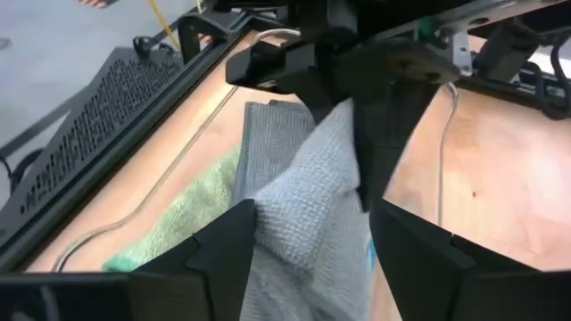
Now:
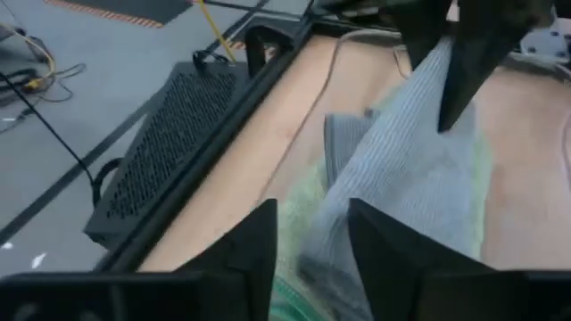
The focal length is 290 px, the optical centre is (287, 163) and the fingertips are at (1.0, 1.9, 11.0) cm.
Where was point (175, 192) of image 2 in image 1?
[81, 184]
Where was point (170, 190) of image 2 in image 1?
[76, 181]
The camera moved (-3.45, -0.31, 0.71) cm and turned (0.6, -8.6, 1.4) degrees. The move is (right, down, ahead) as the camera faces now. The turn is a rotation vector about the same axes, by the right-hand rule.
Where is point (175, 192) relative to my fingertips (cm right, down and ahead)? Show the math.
In image 1: (81, 184)
Lens distortion: small
Without the rotation = (81, 184) rotated by (-0.6, 8.6, -1.4) degrees = (141, 189)
Parallax in x = 141 - 175 = -34 px
Pixels from centre = 141 - 287 = -146 px
Depth = (focal length · move right - pixels from centre · move ahead) / parallax = (290 · (-3.45) - (-146) · 0.71) / (-34) = (-1000.5 - (-103.66)) / (-34) = -896.84 / (-34) = 26.4 cm
Right of the camera = (x - centre x) · depth / focal length = (175 - 287) · 26.4 / 290 = -10.2 cm
Down from the camera = (y - centre y) · depth / focal length = (192 - 163) · 26.4 / 290 = 2.6 cm
Offset = (right, down, depth) - fingertips = (-10.2, 2.6, 26.4) - (1.0, 1.9, 11.0) = (-11.2, 0.7, 15.4) cm
Would closing now pinch that exact spot? no
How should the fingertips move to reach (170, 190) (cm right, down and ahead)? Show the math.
In image 1: (76, 181)
Lens distortion: small
Without the rotation = (76, 181) rotated by (-0.6, 8.6, -1.4) degrees = (137, 187)
Parallax in x = 137 - 170 = -33 px
Pixels from centre = 137 - 287 = -150 px
Depth = (focal length · move right - pixels from centre · move ahead) / parallax = (290 · (-3.45) - (-150) · 0.71) / (-33) = (-1000.5 - (-106.5)) / (-33) = -894 / (-33) = 27.1 cm
Right of the camera = (x - centre x) · depth / focal length = (170 - 287) · 27.1 / 290 = -10.9 cm
Down from the camera = (y - centre y) · depth / focal length = (190 - 163) · 27.1 / 290 = 2.5 cm
Offset = (right, down, depth) - fingertips = (-10.9, 2.5, 27.1) - (1.0, 1.9, 11.0) = (-11.9, 0.6, 16.1) cm
Would closing now pinch that exact spot? no
